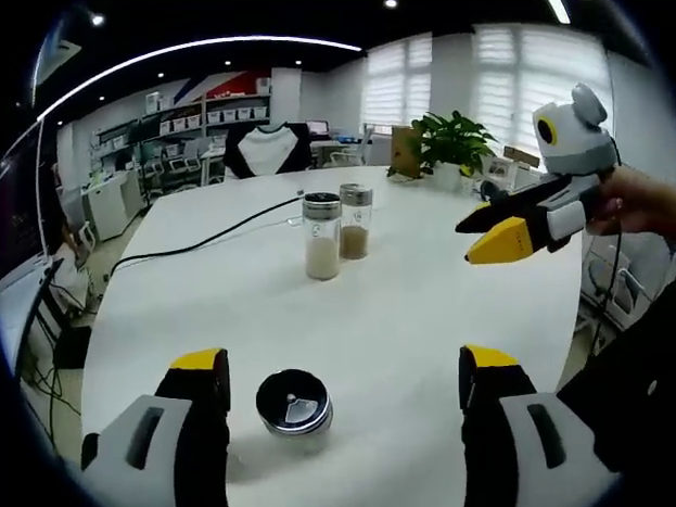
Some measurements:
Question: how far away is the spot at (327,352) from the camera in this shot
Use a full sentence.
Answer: The range from the camera to the spot at (327,352) is 23.5 cm.

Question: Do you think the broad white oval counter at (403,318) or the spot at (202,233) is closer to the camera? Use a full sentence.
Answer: Weighing the broad white oval counter at (403,318) against the spot at (202,233) for camera distance, the nearer is the broad white oval counter at (403,318).

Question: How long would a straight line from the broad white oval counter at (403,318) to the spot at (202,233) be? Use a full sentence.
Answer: The distance from the broad white oval counter at (403,318) to the spot at (202,233) is 46.4 cm.

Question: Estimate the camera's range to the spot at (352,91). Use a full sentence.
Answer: The camera sees the spot at (352,91) at a depth of 370.8 cm.

